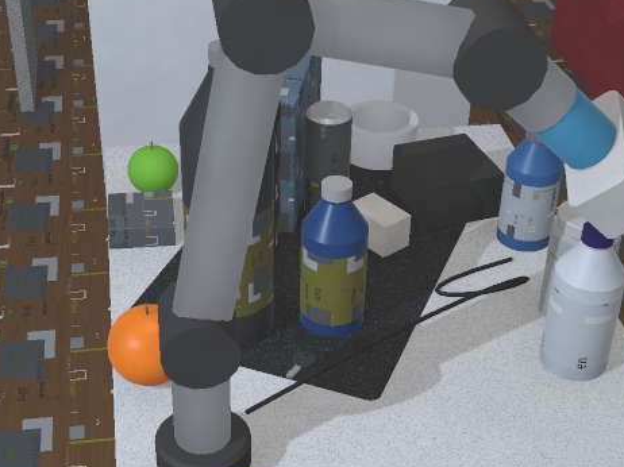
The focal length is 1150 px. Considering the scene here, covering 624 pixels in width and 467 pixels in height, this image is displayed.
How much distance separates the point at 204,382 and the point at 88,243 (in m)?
1.730

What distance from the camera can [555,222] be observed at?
117.4cm

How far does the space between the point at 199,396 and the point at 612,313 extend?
41.0cm

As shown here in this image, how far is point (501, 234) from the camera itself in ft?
4.366

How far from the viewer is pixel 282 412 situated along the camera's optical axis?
1.088m

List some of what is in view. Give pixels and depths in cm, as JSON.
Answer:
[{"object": "box", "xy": [446, 181], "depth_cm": 133.2}, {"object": "key", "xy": [301, 363], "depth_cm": 114.2}, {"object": "bottle", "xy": [334, 262], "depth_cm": 113.2}]

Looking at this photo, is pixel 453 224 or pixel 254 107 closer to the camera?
pixel 254 107

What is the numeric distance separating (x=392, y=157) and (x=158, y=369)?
0.507 meters

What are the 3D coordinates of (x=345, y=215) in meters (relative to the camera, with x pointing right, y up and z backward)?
(0.032, 0.018, -1.122)

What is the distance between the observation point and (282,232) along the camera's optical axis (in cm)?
134.3

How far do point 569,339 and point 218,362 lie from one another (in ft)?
1.231

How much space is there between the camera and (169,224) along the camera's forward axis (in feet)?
4.277

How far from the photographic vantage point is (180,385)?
3.049 feet

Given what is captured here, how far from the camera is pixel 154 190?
1.386 m

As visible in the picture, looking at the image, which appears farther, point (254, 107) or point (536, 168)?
point (536, 168)

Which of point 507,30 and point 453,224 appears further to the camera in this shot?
point 453,224

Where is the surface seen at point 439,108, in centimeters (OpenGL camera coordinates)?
(19.2, 18.7, -174.5)

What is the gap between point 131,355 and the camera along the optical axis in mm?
1071
